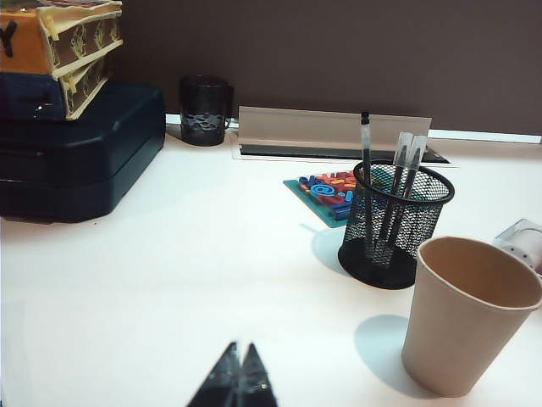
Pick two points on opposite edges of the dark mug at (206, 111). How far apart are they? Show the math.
Real size: about 11.4 cm
Edges: (206, 76), (206, 145)
Size in pixels = 145 - 76 = 69 px
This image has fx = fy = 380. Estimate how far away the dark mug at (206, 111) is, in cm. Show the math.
Distance from the camera = focal length * real size / size in pixels = 380 * 11.4 / 69 = 62.8 cm
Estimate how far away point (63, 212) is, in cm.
39.8
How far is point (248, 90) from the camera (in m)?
0.693
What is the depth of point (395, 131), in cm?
73.6
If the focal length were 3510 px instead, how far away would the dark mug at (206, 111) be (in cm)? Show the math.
Distance from the camera = focal length * real size / size in pixels = 3510 * 11.4 / 69 = 579.9 cm
